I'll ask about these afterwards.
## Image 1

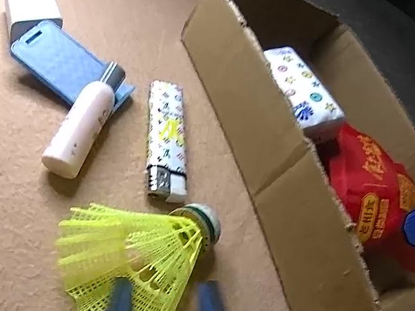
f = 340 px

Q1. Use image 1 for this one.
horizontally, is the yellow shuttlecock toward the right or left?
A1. left

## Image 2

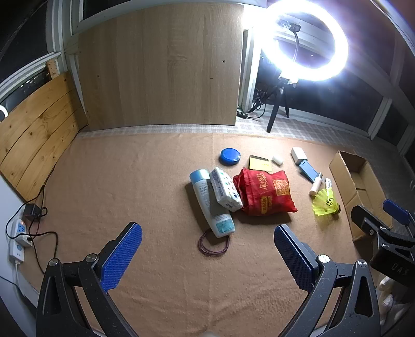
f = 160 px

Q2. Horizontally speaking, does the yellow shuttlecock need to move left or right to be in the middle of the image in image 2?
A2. left

